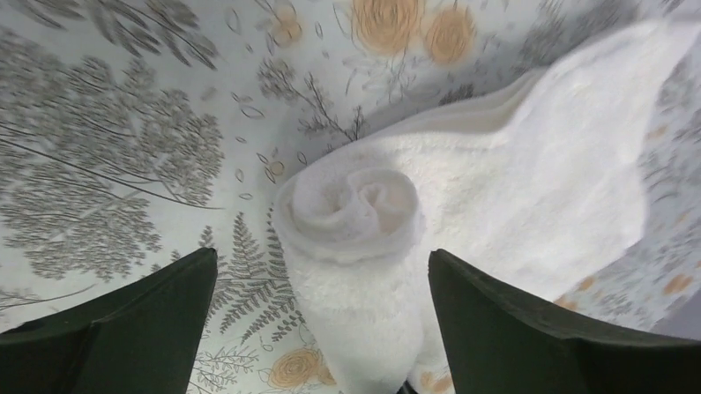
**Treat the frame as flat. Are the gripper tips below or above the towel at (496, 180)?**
Below

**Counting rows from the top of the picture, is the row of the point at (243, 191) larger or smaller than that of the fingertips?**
Smaller

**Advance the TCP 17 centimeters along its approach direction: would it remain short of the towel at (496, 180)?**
No

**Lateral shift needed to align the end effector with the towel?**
10.4 centimeters right

